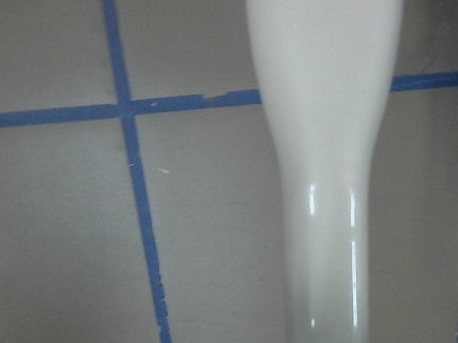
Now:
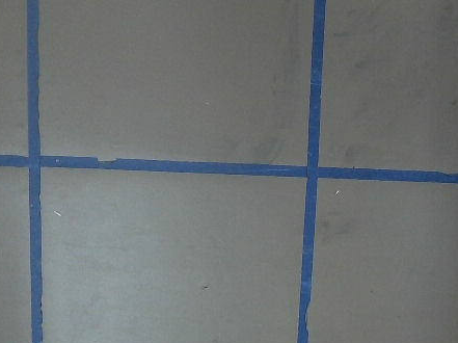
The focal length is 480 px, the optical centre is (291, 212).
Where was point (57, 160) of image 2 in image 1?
[154, 104]
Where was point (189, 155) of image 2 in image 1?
hidden
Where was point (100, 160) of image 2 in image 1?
[206, 97]
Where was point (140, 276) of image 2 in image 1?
[271, 233]
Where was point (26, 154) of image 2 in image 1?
[114, 101]
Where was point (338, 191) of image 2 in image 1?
out of view
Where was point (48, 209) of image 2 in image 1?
[151, 166]
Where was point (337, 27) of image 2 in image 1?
out of view
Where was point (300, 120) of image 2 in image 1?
out of view
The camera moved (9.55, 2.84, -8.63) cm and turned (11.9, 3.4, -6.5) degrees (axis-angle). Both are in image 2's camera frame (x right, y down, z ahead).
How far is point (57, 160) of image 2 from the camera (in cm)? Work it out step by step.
Same point in image 1: (154, 104)
Lens distortion: small
Without the rotation = (154, 104) rotated by (-11.9, -3.4, 6.5) degrees = (134, 188)
Disparity in x = 134 - 57 = 77 px
Pixels from centre = 134 - 291 = -157 px
Depth = (focal length * move right - pixels from centre * move ahead) / disparity = (480 * 9.55 - (-157) * (-8.63)) / 77 = (4584 - 1354.91) / 77 = 3229.09 / 77 = 41.9 cm
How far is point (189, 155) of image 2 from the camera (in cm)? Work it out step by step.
Same point in image 1: hidden, so can't triangulate
Depth by eye ~ 42.7 cm
